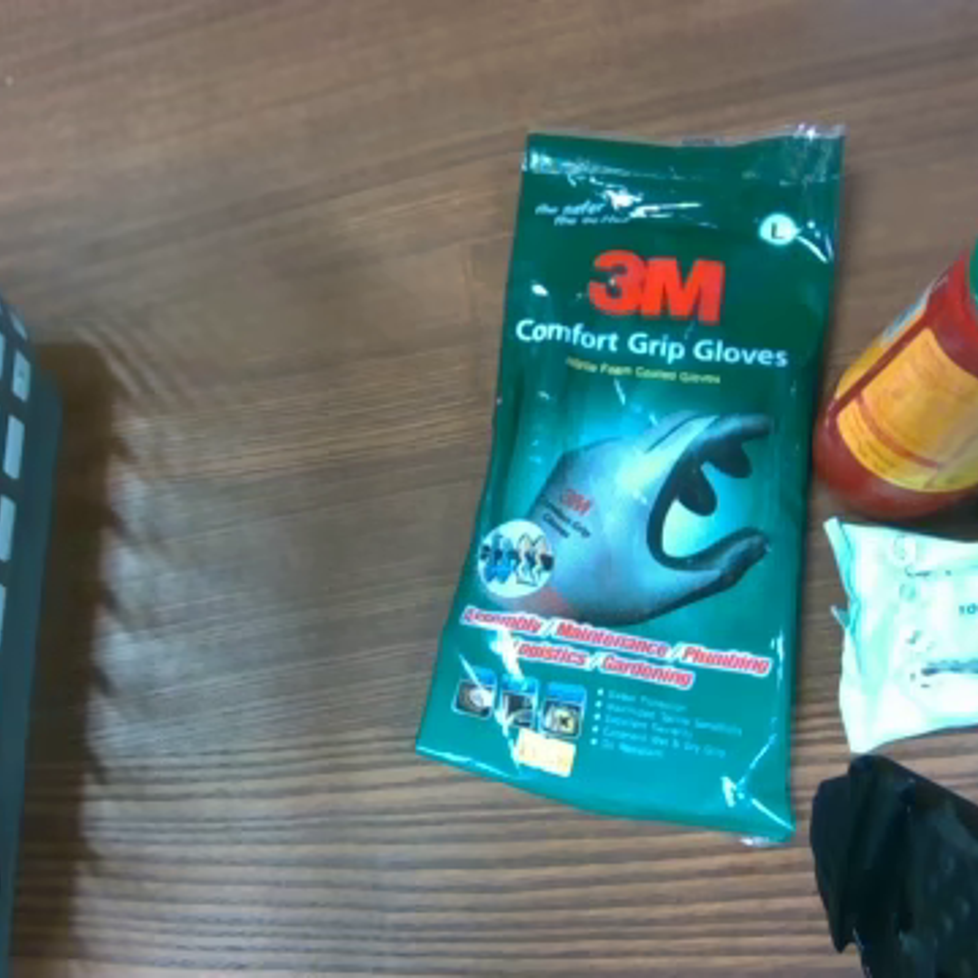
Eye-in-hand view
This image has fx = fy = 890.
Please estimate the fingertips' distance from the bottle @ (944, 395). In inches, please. approx. 9.3 inches
